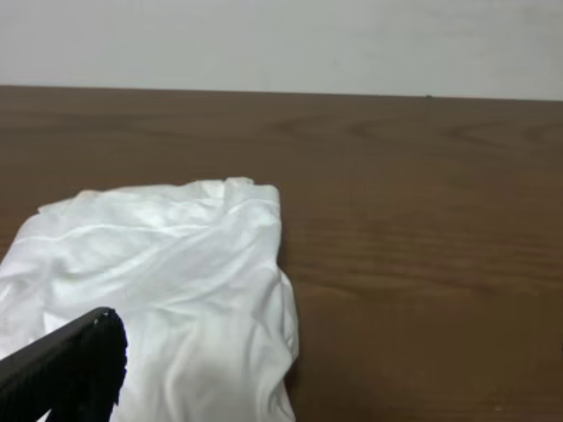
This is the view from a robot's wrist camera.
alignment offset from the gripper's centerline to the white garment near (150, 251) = left: 11.2cm and down: 9.8cm
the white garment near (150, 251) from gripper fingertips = 21.7cm
